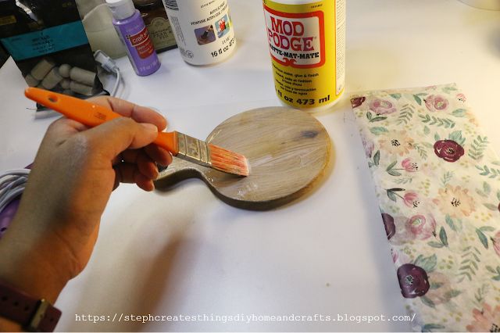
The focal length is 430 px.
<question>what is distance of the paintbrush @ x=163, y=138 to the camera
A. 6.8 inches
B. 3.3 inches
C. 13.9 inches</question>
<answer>C.</answer>
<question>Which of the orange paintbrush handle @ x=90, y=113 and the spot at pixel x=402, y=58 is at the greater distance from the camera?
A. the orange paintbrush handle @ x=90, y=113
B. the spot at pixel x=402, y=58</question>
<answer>B.</answer>
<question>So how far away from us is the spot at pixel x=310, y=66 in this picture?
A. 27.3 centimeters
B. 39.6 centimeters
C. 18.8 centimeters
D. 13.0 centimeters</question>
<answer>B.</answer>
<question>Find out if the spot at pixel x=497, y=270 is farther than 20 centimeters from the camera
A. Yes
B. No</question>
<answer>A.</answer>
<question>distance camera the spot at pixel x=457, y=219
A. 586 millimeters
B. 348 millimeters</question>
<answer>B.</answer>
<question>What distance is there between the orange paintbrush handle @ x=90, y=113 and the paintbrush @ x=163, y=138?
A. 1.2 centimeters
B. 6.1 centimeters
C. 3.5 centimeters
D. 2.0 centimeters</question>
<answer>B.</answer>
